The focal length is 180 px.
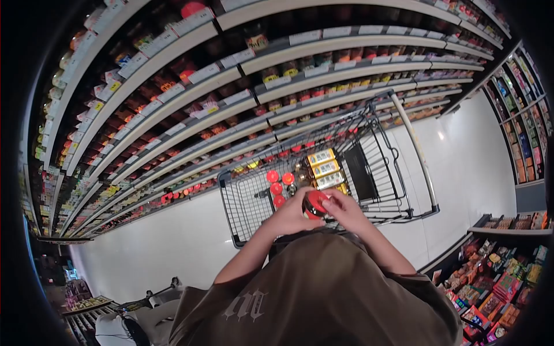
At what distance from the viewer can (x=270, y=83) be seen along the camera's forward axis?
56.2 centimetres

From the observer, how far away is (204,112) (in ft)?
1.920

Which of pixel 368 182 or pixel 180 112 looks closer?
pixel 180 112

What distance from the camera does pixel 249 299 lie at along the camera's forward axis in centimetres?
23.5

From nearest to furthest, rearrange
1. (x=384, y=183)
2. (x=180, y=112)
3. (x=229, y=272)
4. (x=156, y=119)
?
(x=229, y=272), (x=156, y=119), (x=180, y=112), (x=384, y=183)

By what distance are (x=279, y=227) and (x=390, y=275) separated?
0.292 m

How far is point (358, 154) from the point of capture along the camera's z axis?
0.777 metres

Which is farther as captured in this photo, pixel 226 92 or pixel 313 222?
pixel 226 92

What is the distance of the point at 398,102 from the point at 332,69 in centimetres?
28.7

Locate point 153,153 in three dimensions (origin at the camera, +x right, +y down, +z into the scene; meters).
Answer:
(-0.640, -0.104, 0.659)

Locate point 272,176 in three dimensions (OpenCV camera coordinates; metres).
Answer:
(-0.086, 0.003, 0.943)

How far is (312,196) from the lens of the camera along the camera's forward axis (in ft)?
1.391

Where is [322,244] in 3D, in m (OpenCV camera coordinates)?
(0.081, 0.164, 0.396)

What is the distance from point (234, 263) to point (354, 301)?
0.956 feet

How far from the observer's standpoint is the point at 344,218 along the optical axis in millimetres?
365

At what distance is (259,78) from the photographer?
0.567 meters

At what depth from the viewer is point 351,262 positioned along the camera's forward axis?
0.308 metres

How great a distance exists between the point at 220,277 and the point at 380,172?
0.671m

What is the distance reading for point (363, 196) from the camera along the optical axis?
0.819 metres

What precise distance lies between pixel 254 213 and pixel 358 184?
23.56 inches

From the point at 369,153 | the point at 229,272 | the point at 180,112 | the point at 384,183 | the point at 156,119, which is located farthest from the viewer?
the point at 369,153

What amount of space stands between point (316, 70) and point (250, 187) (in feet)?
2.377

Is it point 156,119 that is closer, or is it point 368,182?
point 156,119
